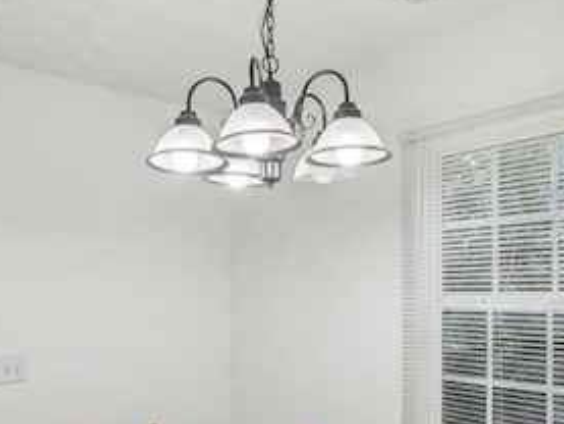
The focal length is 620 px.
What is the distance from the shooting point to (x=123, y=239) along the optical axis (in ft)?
10.5

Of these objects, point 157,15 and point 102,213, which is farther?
point 102,213

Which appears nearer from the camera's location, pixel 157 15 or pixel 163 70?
pixel 157 15

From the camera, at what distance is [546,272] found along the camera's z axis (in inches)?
86.8

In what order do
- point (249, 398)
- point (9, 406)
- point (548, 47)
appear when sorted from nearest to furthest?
point (548, 47)
point (9, 406)
point (249, 398)

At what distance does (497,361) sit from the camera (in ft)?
7.61

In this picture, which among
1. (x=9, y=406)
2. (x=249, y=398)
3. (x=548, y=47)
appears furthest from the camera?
(x=249, y=398)

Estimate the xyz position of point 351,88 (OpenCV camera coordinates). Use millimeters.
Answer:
(314, -552, 2984)

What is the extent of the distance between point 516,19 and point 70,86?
2008 mm

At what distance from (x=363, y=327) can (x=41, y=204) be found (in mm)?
1606

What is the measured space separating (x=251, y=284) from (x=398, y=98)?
50.7 inches

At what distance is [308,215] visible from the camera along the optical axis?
3.13 meters

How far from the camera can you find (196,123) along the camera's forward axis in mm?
1560

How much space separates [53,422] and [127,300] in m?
0.70

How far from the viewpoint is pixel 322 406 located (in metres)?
2.92

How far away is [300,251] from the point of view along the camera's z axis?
314 centimetres

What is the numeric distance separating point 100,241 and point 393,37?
1668mm

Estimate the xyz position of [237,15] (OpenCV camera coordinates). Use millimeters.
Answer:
(-171, -716, 2428)

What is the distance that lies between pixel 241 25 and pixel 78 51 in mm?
765

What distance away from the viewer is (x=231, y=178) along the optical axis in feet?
5.59

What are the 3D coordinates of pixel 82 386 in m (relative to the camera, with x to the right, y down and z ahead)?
(-0.98, 0.86, 2.95)

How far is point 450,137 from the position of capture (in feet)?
8.42

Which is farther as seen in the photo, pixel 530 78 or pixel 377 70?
pixel 377 70
